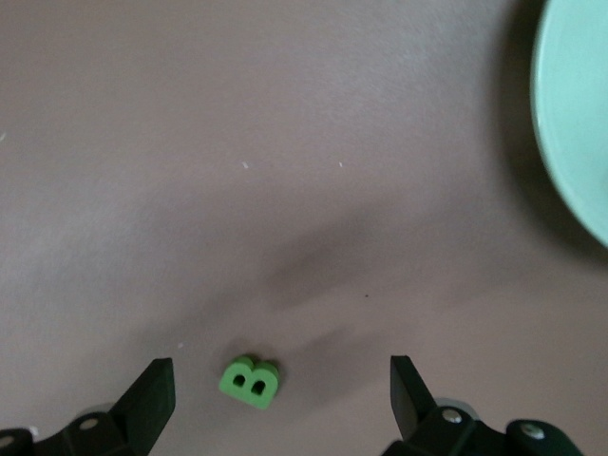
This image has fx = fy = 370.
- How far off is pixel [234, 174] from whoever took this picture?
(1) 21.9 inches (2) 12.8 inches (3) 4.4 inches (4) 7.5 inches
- 4
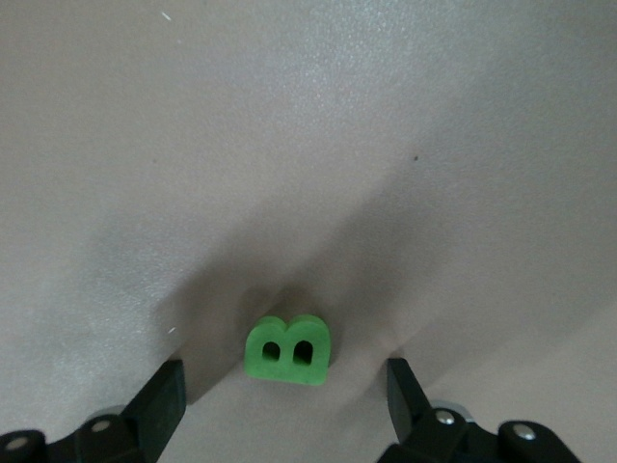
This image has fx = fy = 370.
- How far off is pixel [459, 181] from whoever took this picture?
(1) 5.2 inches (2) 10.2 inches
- 1
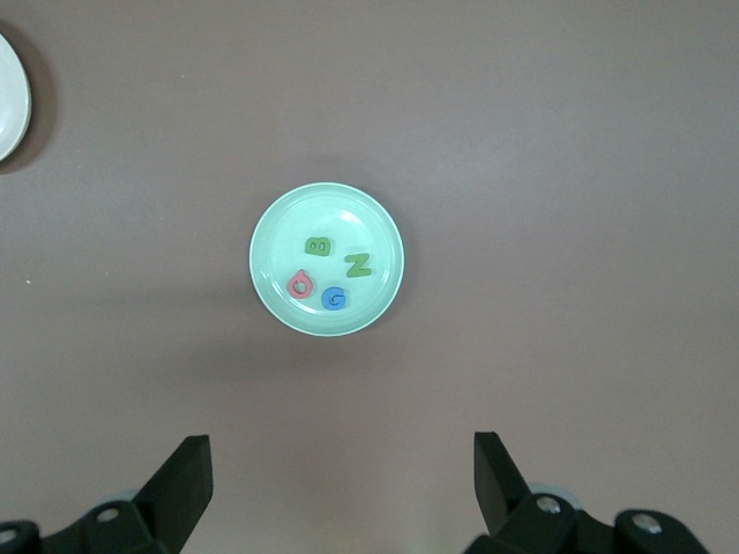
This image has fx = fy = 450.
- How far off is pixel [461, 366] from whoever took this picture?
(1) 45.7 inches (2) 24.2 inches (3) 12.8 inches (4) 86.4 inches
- 2
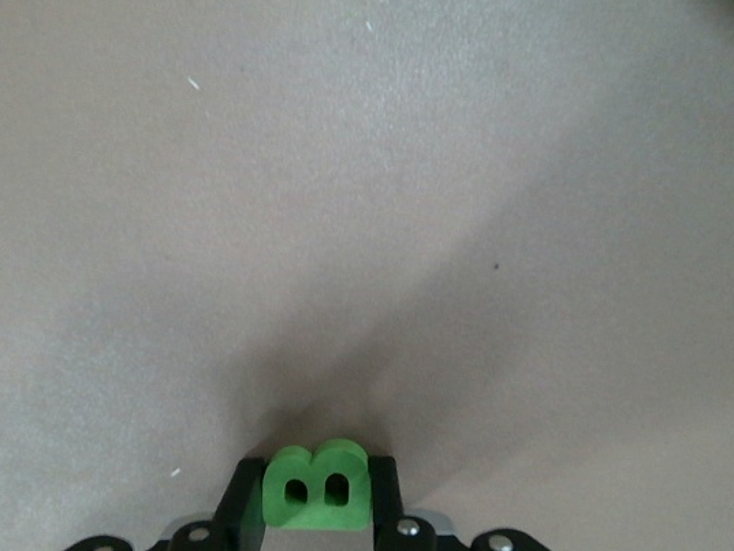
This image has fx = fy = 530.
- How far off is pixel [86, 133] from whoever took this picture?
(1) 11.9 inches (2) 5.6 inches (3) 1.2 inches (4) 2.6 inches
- 2
